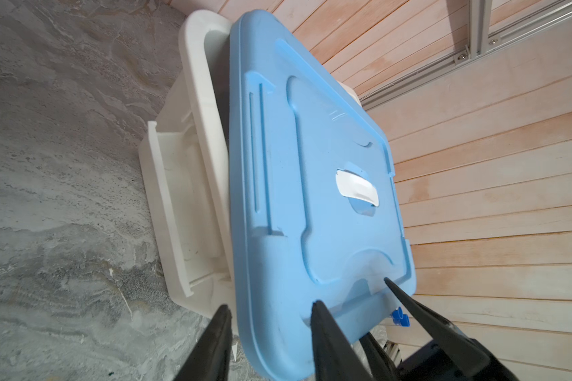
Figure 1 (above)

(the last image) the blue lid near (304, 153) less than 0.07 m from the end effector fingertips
nope
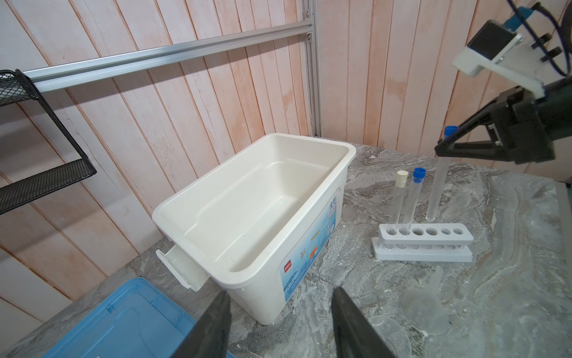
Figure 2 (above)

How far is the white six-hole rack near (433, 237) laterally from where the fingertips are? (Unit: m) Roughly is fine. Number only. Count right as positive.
+0.27
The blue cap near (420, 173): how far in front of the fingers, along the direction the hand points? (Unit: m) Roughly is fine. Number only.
0.21
